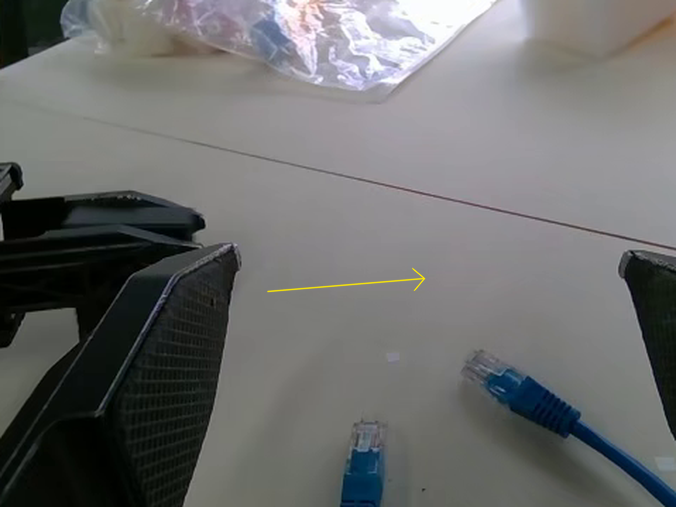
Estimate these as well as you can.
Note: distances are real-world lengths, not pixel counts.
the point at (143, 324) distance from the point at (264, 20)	43.9 centimetres
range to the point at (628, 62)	37.2 centimetres
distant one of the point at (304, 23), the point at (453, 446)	the point at (304, 23)
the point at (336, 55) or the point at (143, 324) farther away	the point at (336, 55)
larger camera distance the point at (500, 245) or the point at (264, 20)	the point at (264, 20)
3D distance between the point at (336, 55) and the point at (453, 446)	34.0 centimetres
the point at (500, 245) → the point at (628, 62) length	21.6 centimetres
